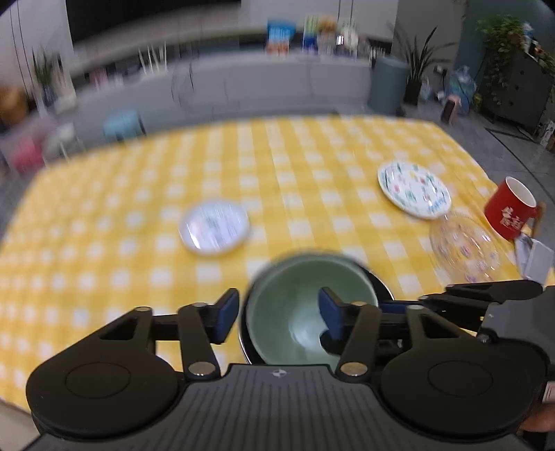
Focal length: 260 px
Pick the nearer of the small patterned plate near (214, 227) and the larger patterned plate near (415, 189).
The small patterned plate
Any idea how wide the small patterned plate near (214, 227) is, in cm?
~9.8 cm
How far is the yellow checked tablecloth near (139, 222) to the larger patterned plate near (415, 189), in cm?
~46.7 cm
